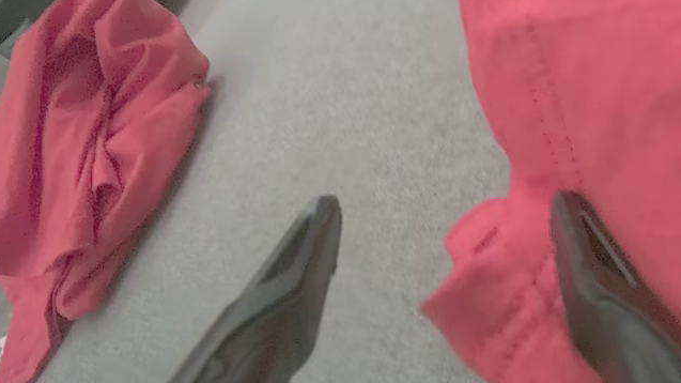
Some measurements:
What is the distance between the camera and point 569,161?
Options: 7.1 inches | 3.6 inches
3.6 inches
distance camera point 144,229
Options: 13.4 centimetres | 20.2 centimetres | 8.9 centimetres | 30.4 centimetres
30.4 centimetres
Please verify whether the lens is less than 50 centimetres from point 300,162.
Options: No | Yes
Yes
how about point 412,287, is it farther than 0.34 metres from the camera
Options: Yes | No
No
